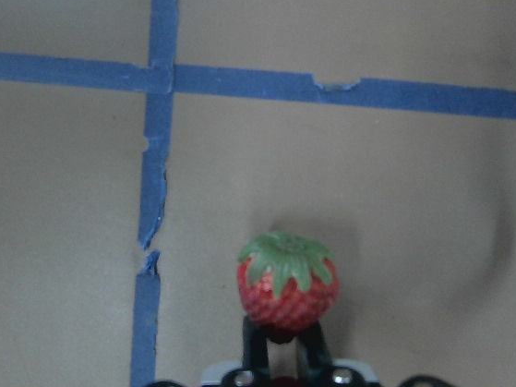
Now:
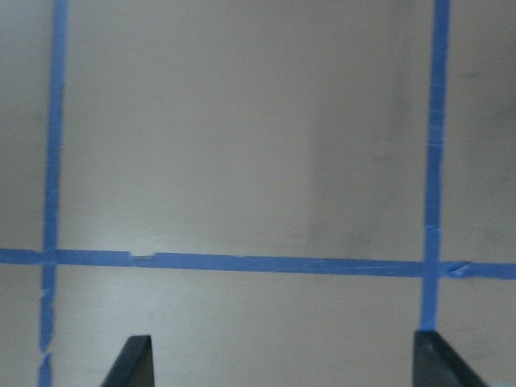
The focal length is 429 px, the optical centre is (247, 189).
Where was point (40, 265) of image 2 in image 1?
[144, 91]
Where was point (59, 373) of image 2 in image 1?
[172, 282]
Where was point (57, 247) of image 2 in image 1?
[178, 61]
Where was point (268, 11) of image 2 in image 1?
out of view
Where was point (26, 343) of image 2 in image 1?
[115, 228]
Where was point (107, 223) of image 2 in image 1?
[273, 19]
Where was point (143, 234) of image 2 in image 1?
[340, 41]
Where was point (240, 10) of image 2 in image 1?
out of view
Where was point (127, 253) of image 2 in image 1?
[310, 77]
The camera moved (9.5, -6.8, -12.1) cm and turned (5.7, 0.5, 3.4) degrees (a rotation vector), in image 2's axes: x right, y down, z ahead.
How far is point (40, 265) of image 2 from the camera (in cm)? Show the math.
Match in image 1: (144, 91)
Lens distortion: small
Without the rotation = (144, 91) rotated by (-5.7, -0.5, -3.4) degrees = (137, 141)
Parallax in y = 141 - 265 = -124 px
Pixels from centre = 141 - 189 = -48 px
Depth = (focal length · move down - pixels from centre · move ahead) / parallax = (429 · (-6.8) - (-48) · (-12.1)) / (-124) = (-2917.2 - 580.8) / (-124) = -3498 / (-124) = 28.2 cm
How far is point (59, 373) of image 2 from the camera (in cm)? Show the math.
Match in image 1: (172, 282)
Lens distortion: small
Without the rotation = (172, 282) rotated by (-5.7, -0.5, -3.4) degrees = (173, 333)
Parallax in x = 173 - 59 = 114 px
Pixels from centre = 173 - 247 = -74 px
Depth = (focal length · move right - pixels from centre · move ahead) / parallax = (429 · 9.5 - (-74) · (-12.1)) / 114 = (4075.5 - 895.4) / 114 = 3180.1 / 114 = 27.9 cm
